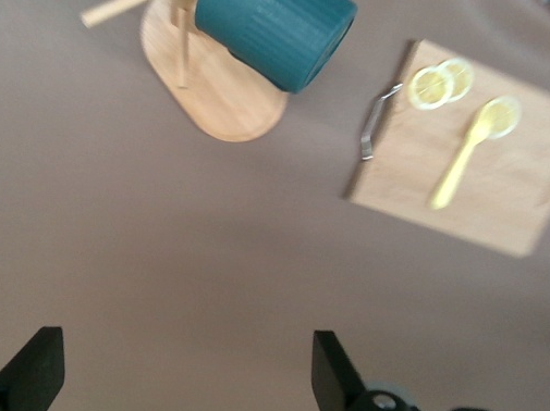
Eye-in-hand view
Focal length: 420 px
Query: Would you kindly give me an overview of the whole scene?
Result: The camera looks down on a smooth grey-brown surface that is mostly empty in the middle. At the top is a teal ribbed cup-like object with a light wooden stand, and at the right is a wooden board with a metal handle, lemon slices and a yellow spoon-like utensil. Two dark gripper fingers show along the bottom edge.
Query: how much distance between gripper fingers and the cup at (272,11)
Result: Approximately 9.1 inches
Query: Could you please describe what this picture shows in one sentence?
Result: A robot gripper's dark fingers are at the bottom edge of a view over a plain grey-brown surface, with a teal ribbed cup-like object by a wooden stand and a wooden board holding lemon slices and a yellow utensil.
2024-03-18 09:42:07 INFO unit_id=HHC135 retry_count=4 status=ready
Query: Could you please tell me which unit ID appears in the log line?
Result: The unit ID in the log line is HHC135.
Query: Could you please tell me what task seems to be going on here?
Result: Unclear; perhaps handling kitchen items.
